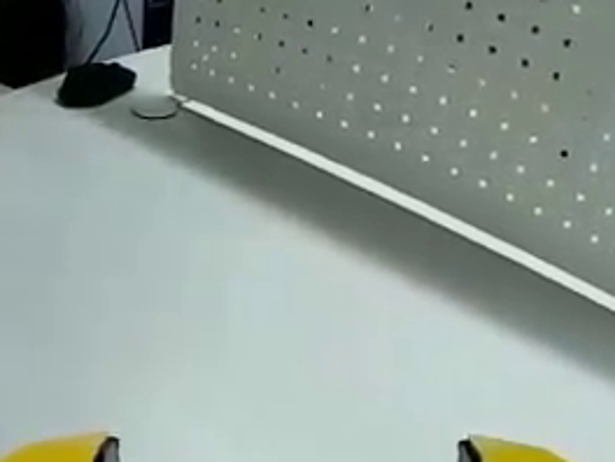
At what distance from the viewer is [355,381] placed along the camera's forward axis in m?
0.266

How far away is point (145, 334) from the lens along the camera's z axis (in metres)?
0.267

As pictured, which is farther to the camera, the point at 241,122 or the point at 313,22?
the point at 241,122

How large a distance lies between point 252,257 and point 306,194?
0.319 ft

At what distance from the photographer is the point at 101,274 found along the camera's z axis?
29.8 centimetres

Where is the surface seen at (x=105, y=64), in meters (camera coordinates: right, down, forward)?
(-0.242, -0.200, 0.534)

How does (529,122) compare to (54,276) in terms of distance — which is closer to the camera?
(54,276)

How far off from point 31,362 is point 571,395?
1.071 ft

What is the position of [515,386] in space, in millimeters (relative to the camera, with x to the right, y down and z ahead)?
(130, 97, 277)

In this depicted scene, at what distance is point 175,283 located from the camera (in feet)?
0.997

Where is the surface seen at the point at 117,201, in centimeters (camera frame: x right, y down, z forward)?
(-14.7, -2.2, 36.2)

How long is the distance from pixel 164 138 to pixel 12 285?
0.227 m

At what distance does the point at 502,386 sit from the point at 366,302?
10.4 centimetres

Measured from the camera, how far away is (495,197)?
37.3 centimetres

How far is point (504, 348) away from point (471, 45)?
8.46 inches

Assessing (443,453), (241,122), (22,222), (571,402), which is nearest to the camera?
(443,453)

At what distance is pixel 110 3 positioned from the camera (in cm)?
199.6

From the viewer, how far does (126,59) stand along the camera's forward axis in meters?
0.624

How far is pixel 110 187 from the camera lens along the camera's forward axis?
1.230 feet

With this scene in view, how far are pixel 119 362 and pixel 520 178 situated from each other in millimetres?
308

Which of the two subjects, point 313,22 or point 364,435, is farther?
point 313,22

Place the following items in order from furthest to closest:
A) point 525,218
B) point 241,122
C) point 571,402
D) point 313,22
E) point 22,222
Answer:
point 241,122
point 313,22
point 525,218
point 22,222
point 571,402

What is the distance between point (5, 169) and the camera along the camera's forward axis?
0.371 m
